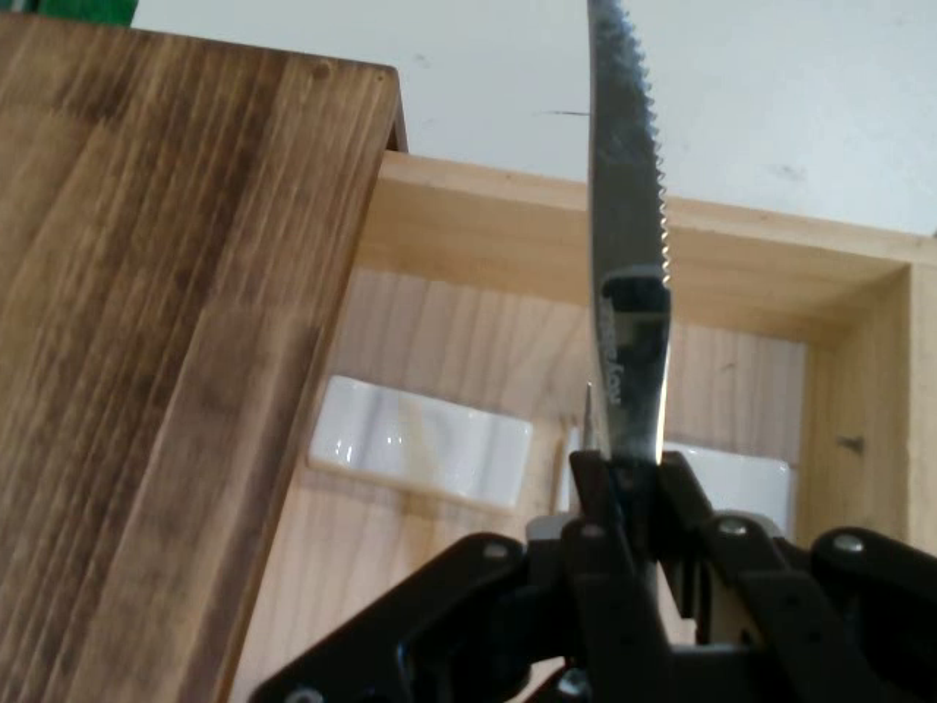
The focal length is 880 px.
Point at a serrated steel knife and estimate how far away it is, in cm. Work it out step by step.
Location: (625, 194)
Endpoints: (592, 233), (665, 231)
Apparent size = sqrt((665 - 592)^2 + (233 - 231)^2) = 73 px
Real size ≈ 1.3 cm
Distance = focal length * real size / apparent size = 880 * 1.3 / 73 = 15.7 cm
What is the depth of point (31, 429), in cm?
33.3
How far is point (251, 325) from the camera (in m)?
0.35
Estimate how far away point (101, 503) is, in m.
0.32
